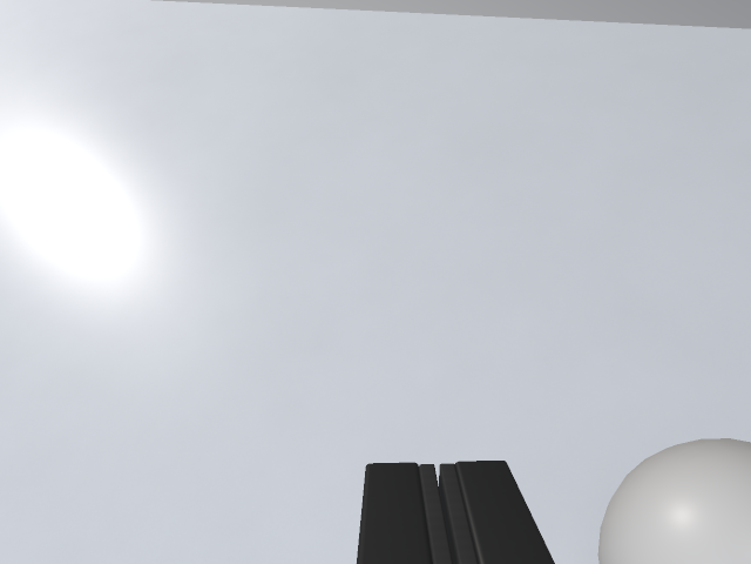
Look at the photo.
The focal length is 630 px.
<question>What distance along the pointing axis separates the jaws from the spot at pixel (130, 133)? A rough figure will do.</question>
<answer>0.30 m</answer>
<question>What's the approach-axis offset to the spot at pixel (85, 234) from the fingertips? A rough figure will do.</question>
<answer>0.24 m</answer>
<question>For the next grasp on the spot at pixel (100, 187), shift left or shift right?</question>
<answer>left</answer>
